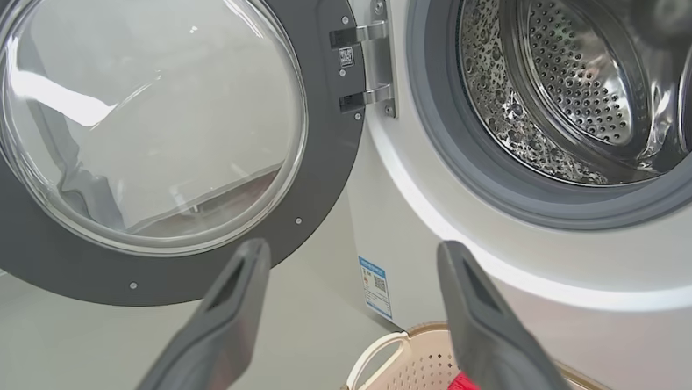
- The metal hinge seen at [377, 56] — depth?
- 47.5 cm
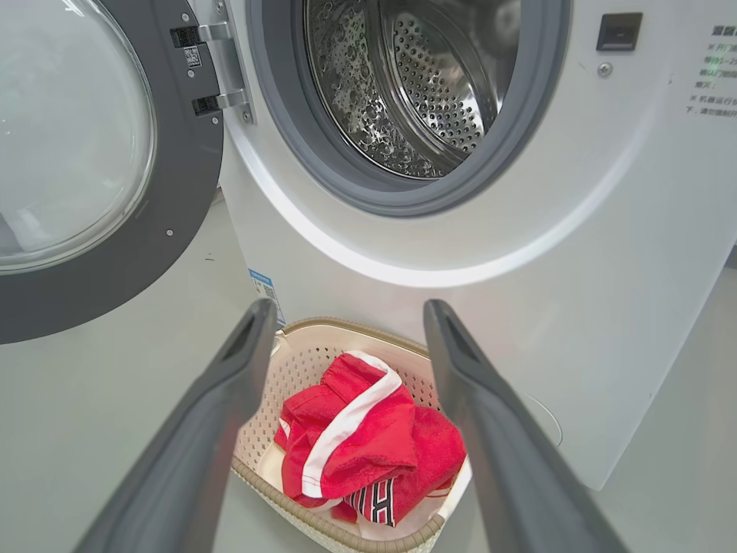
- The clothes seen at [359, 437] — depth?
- 37.6 cm
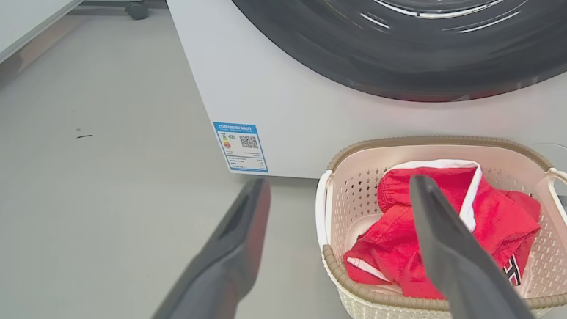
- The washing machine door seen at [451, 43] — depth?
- 28.6 cm
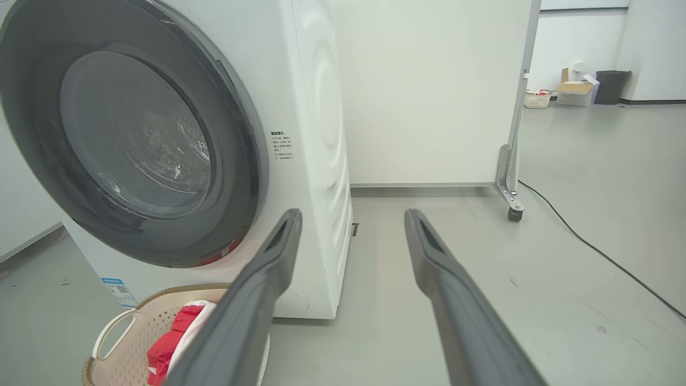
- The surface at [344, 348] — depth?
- 54.7 cm
